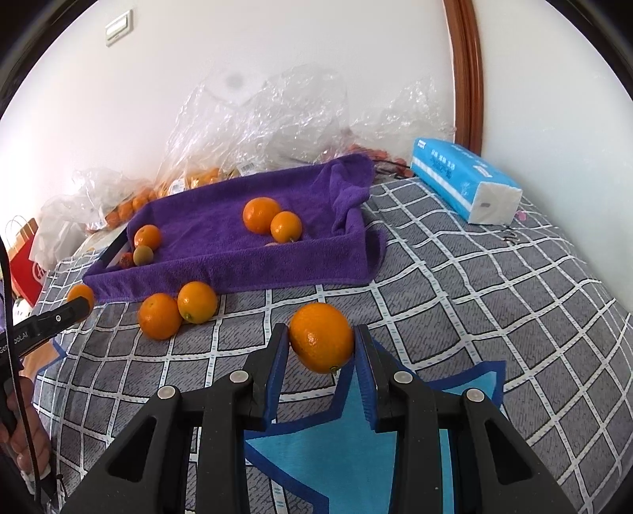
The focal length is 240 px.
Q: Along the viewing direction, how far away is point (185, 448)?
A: It's about 2.0 in away.
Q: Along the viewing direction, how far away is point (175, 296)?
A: It's about 7.8 in away.
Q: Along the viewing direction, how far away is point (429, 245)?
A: It's about 8.4 in away.
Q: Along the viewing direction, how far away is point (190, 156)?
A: It's about 15.2 in away.
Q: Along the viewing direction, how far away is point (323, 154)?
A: It's about 14.5 in away.
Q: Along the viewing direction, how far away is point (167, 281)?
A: It's about 7.5 in away.
